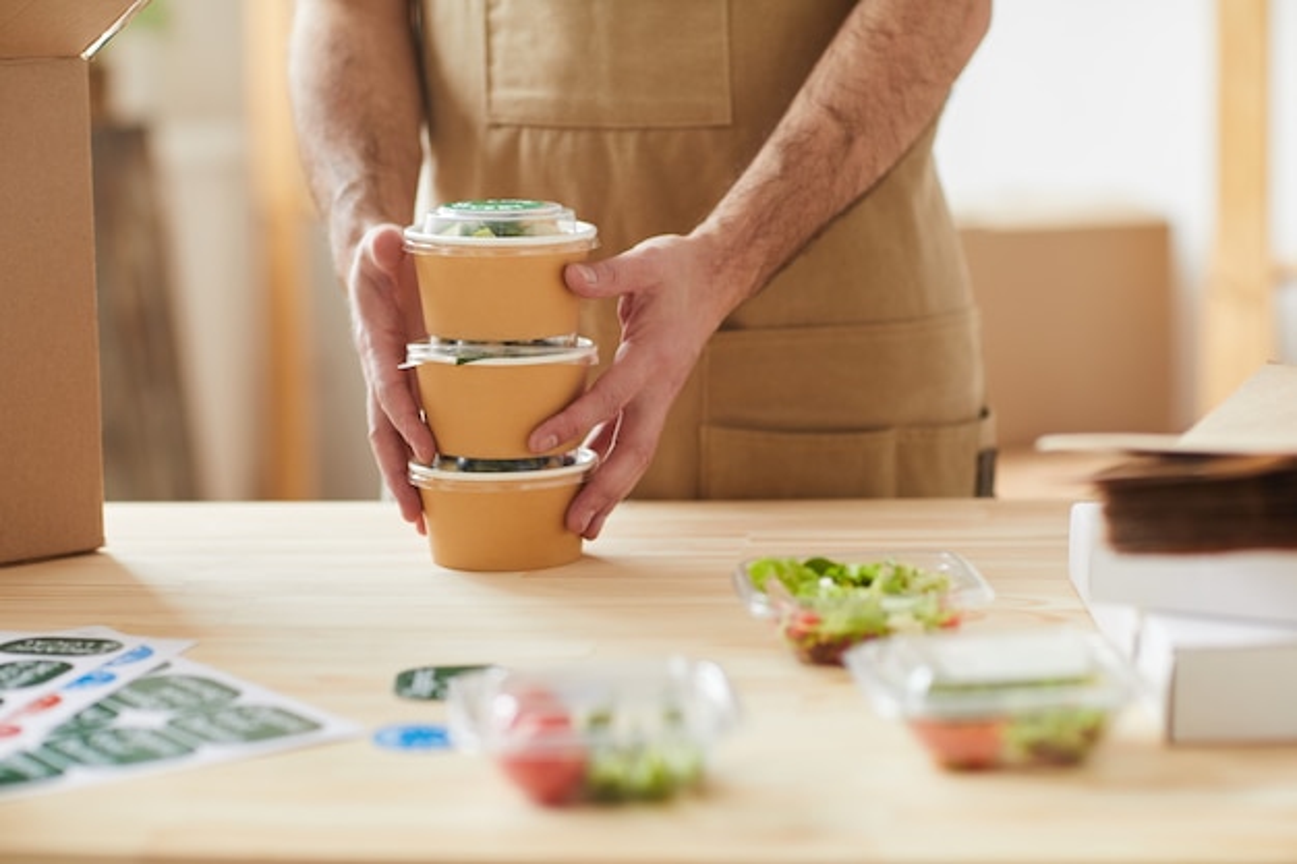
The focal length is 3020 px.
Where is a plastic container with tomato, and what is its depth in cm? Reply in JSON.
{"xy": [595, 726], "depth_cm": 137.5}
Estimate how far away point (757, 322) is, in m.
2.182
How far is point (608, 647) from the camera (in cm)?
164.6
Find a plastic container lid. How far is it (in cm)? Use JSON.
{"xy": [991, 674], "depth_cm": 140.6}
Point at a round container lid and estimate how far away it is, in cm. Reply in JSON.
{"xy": [500, 353], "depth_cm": 177.2}
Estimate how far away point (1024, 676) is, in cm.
140.6
